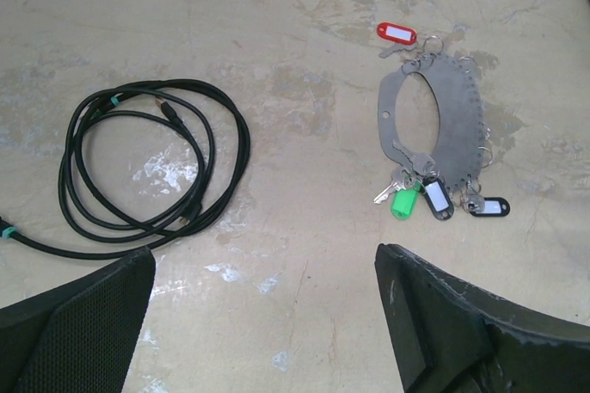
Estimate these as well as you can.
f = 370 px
**Question:** In a top-bottom mirrored copy of this photo, which side shows the green-tagged key @ (x=404, y=197), left or right?
**Answer:** right

**Question:** Seen from the camera, to align the gripper with the green-tagged key @ (x=404, y=197), should I move the gripper right or left?
**Answer:** right

**Question:** If this image were a map with north pointing up, which of the red-tagged key @ (x=397, y=33) or the green-tagged key @ (x=404, y=197) would lie further north?
**Answer:** the red-tagged key

**Question:** If the red-tagged key @ (x=397, y=33) slid sideways at a constant speed, which way, right or left, would get it out of the photo sooner?
**Answer:** right

